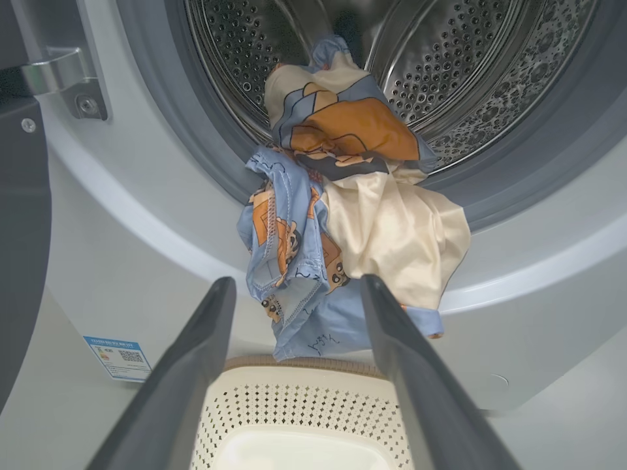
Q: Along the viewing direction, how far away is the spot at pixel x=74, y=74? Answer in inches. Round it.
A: 6 inches
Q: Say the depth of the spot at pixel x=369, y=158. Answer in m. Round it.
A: 0.26 metres
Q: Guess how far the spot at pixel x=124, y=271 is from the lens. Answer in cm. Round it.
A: 26 centimetres
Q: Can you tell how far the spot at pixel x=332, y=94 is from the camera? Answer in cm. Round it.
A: 26 centimetres
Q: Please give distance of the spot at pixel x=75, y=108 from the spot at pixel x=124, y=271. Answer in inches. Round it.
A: 6 inches
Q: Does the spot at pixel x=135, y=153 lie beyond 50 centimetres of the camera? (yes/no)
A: no
